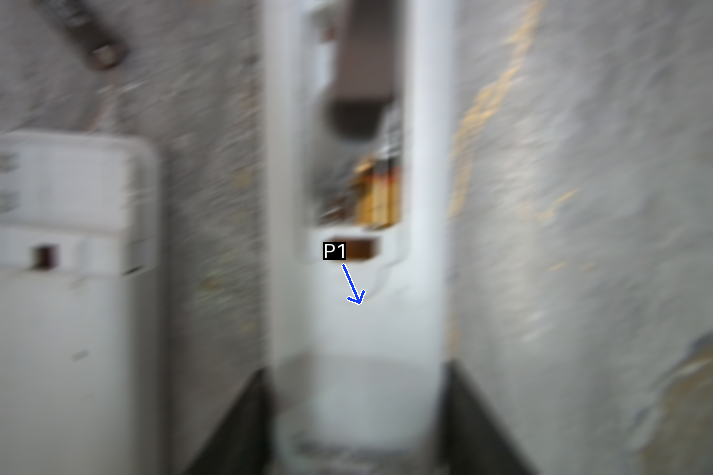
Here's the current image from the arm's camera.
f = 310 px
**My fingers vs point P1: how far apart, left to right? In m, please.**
0.002 m right

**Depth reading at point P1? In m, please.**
0.076 m

